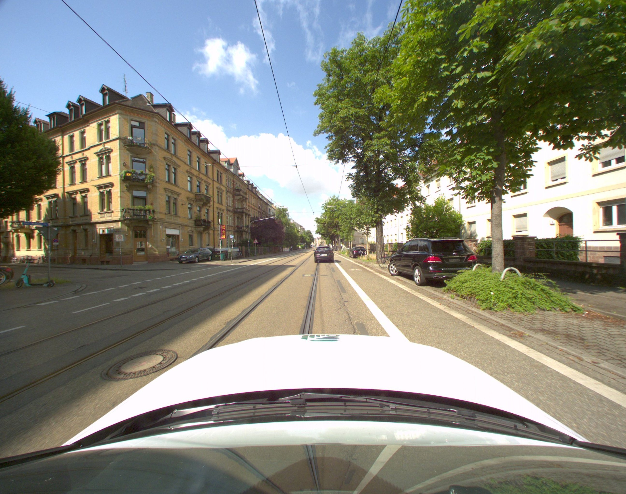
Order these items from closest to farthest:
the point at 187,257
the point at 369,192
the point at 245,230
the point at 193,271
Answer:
the point at 193,271 < the point at 369,192 < the point at 187,257 < the point at 245,230

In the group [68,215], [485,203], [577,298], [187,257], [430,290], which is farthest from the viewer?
[68,215]

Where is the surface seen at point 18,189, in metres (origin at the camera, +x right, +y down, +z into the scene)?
(-13.34, -2.49, 10.45)

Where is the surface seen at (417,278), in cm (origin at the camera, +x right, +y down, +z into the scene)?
(382, 123, 893)

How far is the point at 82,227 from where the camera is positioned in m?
25.8

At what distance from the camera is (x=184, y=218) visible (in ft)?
97.2

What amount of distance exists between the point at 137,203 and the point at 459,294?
29.2m

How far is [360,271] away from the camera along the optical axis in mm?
13864

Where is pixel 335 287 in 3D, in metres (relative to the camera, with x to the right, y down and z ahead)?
(0.65, 1.48, 8.43)

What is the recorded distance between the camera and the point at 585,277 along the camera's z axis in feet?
25.0

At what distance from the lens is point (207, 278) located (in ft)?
38.6

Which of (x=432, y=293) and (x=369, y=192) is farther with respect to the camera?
(x=369, y=192)

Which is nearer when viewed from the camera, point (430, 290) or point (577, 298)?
point (577, 298)

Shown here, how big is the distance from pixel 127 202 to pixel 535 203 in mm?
34589

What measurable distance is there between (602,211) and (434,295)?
49.7 ft

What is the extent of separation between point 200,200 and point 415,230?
2800cm

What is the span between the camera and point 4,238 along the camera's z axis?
33685 millimetres

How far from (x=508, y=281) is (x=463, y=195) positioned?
8.80 feet

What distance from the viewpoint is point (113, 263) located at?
23183 mm

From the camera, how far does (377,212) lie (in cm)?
1720

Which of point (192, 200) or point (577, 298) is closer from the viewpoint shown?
point (577, 298)

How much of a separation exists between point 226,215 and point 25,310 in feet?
126

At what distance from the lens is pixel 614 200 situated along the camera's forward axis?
38.7 feet
